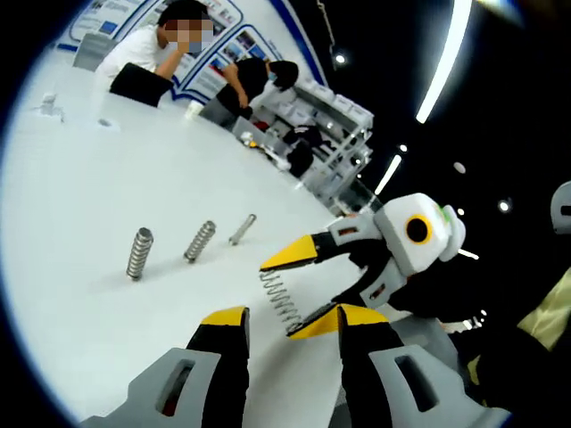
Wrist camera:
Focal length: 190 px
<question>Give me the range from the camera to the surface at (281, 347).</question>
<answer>18.6 centimeters, roughly.</answer>
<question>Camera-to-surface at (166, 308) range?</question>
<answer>About 12.8 centimeters.</answer>
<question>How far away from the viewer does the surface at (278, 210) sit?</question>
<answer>It's roughly 59.1 centimeters from the lens.</answer>
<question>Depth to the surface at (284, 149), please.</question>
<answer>Somewhere near 255.0 centimeters.</answer>
